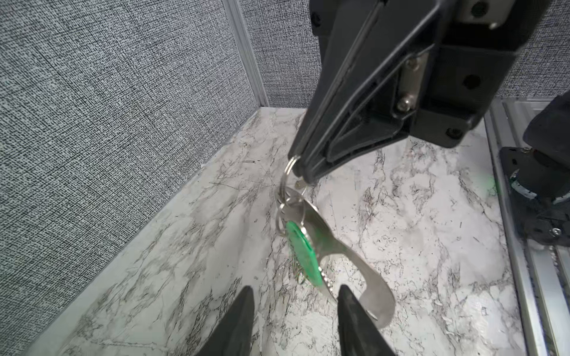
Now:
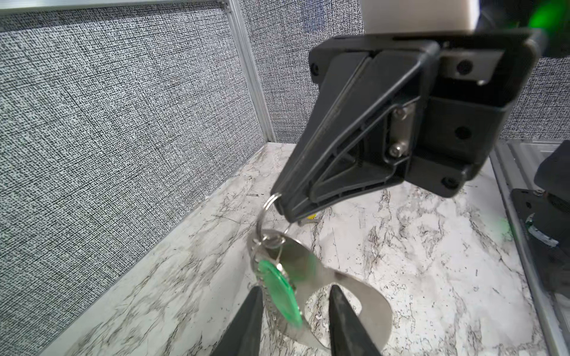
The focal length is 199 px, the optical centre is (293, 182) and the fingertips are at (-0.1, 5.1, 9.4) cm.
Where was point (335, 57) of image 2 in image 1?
[342, 3]
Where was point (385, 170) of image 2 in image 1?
[391, 126]
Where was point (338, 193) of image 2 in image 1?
[350, 152]
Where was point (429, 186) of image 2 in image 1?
[433, 139]
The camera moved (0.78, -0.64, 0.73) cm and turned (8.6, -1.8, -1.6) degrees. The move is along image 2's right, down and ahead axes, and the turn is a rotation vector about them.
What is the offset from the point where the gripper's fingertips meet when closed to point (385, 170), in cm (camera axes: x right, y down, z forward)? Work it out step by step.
Match in image 1: (391, 126)
Lens distortion: small, but non-square pixels can throw off triangulation
Depth by eye ≈ 11.2 cm
Right of the camera = (x - centre x) * depth / focal length = (385 - 293) * 11.2 / 199 = 5.2 cm
Down from the camera = (y - centre y) * depth / focal length = (170 - 182) * 11.2 / 199 = -0.7 cm
Offset = (right, down, depth) - fingertips = (5.2, -0.7, 11.2) - (-0.1, 5.1, 9.4) = (5.3, -5.8, 1.8) cm
Between the fingers? no
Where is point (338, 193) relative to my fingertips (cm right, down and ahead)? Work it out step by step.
Match in image 1: (350, 152)
Lens distortion: small, but non-square pixels can throw off triangulation
Depth by eye ≈ 10.3 cm
Right of the camera = (x - centre x) * depth / focal length = (338 - 293) * 10.3 / 199 = 2.3 cm
Down from the camera = (y - centre y) * depth / focal length = (193 - 182) * 10.3 / 199 = 0.6 cm
Offset = (right, down, depth) - fingertips = (2.3, 0.6, 10.3) - (-0.1, 5.1, 9.4) = (2.4, -4.5, 0.9) cm
Between the fingers? no
